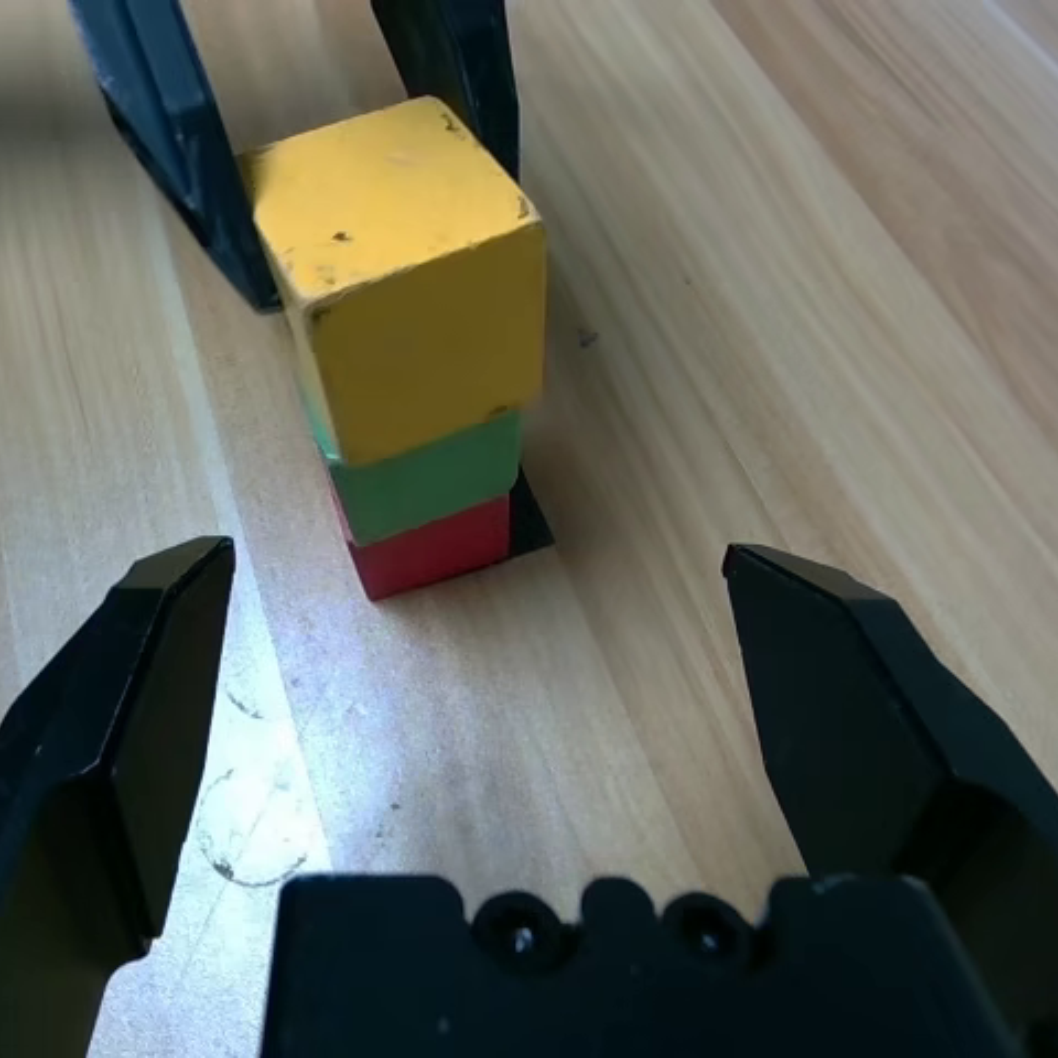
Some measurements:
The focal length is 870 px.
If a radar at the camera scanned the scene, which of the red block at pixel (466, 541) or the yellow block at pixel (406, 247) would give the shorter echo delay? The yellow block.
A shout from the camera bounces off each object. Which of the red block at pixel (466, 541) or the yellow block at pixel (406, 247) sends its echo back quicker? The yellow block.
